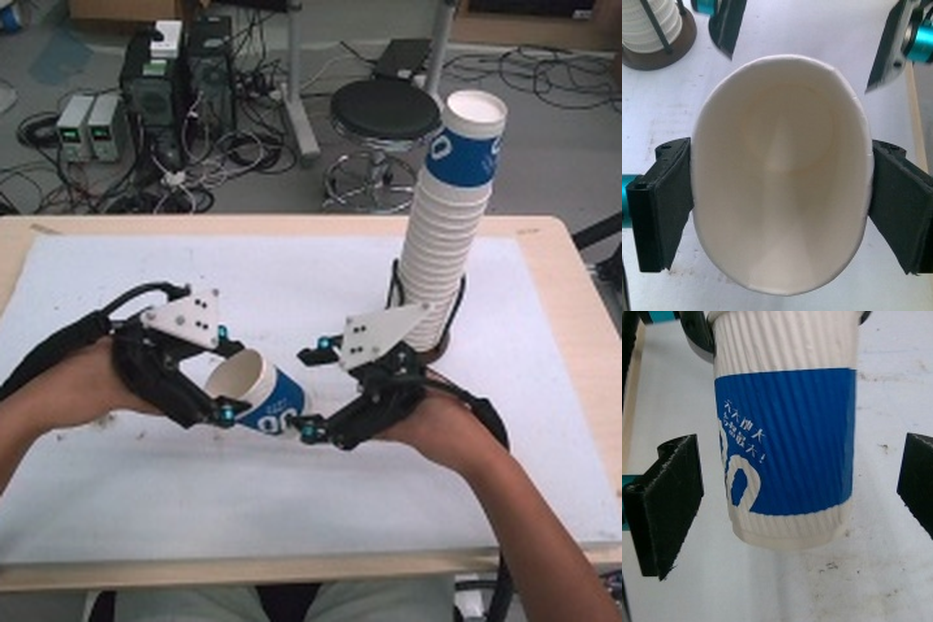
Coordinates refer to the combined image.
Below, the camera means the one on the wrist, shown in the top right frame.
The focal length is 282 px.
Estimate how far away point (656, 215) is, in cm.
7.2
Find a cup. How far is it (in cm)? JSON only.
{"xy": [782, 188], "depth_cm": 13.0}
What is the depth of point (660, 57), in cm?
33.0
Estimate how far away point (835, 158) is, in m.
0.114
